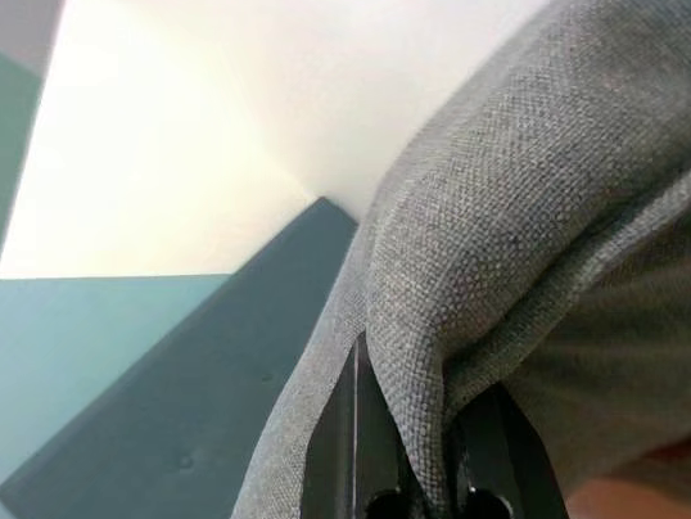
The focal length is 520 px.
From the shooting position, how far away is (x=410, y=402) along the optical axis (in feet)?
0.23

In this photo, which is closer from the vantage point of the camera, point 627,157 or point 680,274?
point 627,157

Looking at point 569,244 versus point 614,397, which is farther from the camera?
point 614,397

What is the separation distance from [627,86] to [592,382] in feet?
0.20

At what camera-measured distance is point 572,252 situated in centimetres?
7.4

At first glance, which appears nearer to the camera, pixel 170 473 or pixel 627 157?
pixel 627 157

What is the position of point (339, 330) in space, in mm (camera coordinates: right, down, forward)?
(-1, 14, 105)

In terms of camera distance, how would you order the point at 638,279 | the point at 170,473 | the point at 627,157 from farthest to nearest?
1. the point at 170,473
2. the point at 638,279
3. the point at 627,157

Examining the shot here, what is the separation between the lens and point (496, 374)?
76mm

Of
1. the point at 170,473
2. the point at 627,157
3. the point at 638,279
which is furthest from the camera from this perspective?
the point at 170,473

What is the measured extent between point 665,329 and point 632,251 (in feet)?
0.13

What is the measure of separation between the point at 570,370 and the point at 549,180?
50mm

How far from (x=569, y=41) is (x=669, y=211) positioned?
0.03 m

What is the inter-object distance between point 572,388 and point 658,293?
2.6 centimetres

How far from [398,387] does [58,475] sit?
0.98 meters

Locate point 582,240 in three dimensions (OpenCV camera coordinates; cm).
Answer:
(3.4, -0.3, 7.3)

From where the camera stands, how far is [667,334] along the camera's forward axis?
0.331 ft

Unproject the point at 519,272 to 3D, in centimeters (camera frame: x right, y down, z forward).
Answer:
(2.4, 0.2, 7.1)

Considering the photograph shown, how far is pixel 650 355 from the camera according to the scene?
102 mm

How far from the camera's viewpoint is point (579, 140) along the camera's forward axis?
0.07 metres

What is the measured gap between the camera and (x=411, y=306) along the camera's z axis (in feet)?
0.24

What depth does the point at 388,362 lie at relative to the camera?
0.245ft

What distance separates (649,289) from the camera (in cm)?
9.3
